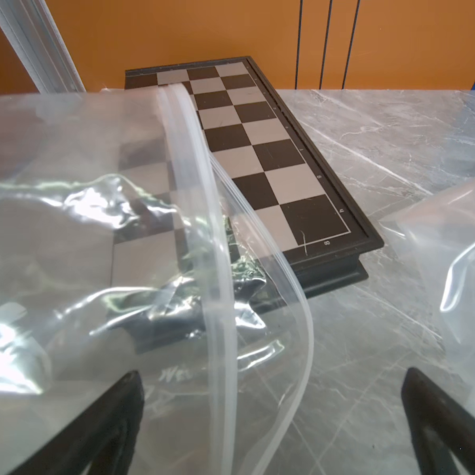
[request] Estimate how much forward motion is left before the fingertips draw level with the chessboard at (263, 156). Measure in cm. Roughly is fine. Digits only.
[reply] 16
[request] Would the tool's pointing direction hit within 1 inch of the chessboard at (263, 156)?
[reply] No.
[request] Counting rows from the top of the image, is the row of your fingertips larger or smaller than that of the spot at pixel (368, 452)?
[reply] Smaller.
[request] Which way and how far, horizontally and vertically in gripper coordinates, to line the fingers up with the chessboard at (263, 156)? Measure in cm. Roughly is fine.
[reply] 1 left / 4 up
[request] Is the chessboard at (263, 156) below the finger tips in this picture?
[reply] No.
